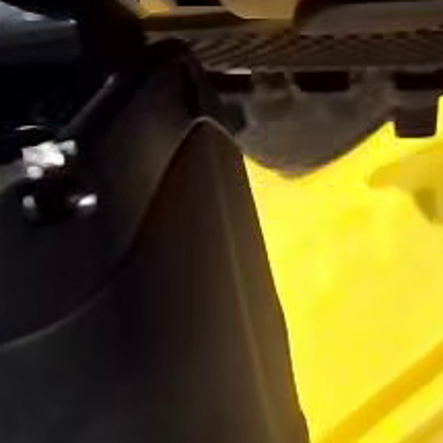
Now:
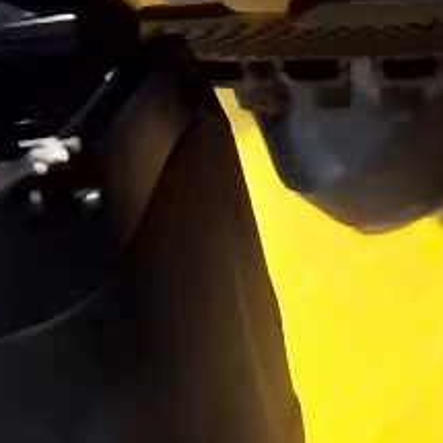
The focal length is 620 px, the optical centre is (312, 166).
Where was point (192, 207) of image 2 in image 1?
on the gripper
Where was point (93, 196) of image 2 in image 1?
on the gripper
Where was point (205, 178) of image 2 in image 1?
on the gripper
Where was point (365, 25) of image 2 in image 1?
on the gripper
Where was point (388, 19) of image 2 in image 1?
on the gripper
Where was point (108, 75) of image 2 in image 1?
on the gripper
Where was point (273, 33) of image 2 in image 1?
on the gripper
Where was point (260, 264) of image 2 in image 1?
on the gripper
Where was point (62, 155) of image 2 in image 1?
on the gripper
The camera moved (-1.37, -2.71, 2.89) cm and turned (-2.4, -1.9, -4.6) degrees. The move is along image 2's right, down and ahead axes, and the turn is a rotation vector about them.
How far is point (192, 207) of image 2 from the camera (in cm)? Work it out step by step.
Same point in image 1: it moves with the camera, so can't triangulate
Depth: about 6.6 cm
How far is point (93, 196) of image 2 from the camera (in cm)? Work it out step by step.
Same point in image 1: it moves with the camera, so can't triangulate
Depth: about 5.0 cm
